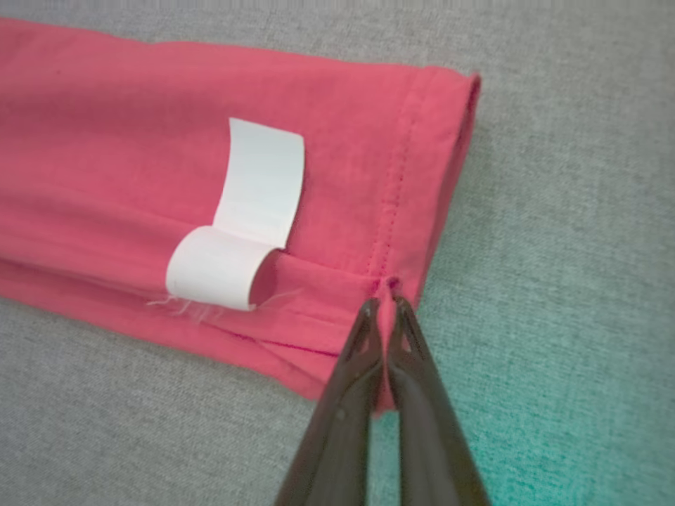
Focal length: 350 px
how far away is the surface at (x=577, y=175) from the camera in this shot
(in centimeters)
10.7

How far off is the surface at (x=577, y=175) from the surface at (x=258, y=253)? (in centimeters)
10.5

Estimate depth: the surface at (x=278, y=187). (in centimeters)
11.9

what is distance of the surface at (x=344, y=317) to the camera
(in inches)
4.2

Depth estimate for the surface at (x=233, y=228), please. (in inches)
4.7

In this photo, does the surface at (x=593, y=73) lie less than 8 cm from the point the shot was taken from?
No.

